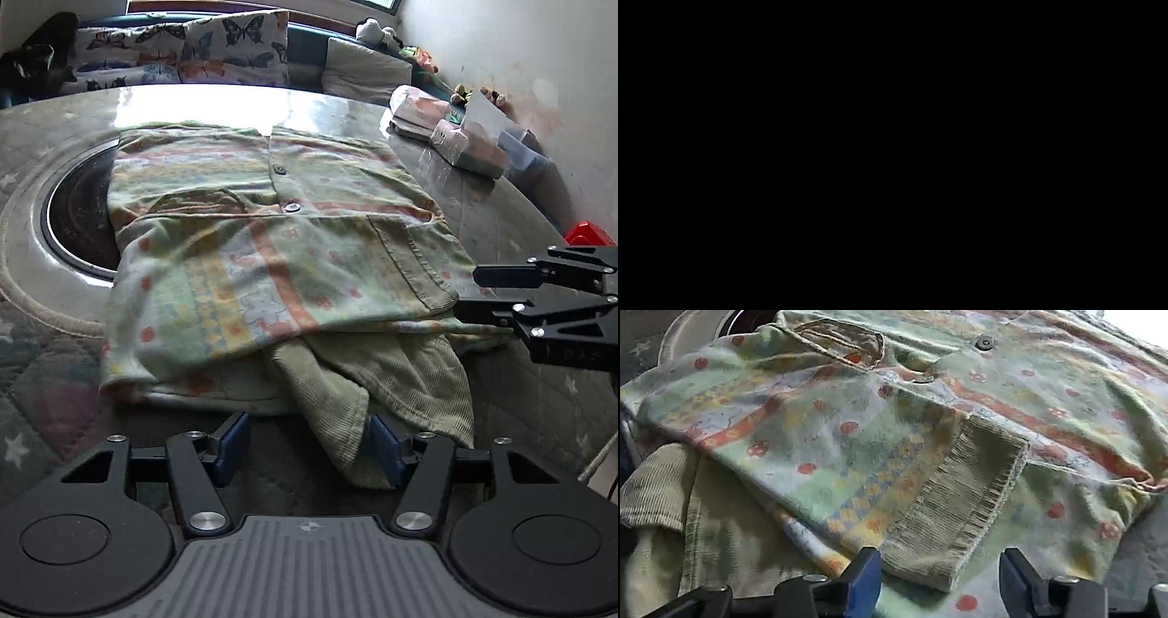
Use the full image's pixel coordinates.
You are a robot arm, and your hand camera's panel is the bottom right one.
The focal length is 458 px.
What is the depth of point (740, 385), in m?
0.262
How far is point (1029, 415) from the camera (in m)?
0.270
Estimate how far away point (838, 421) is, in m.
0.236
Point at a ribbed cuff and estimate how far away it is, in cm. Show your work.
Location: (958, 508)
Edge pixels: (923, 485), (989, 526)
Span in the image = sqrt((989 - 923)^2 + (526 - 485)^2) = 78 px
True span: about 3.6 cm
Depth = focal length * true span / span in the image = 458 * 3.6 / 78 = 21.1 cm
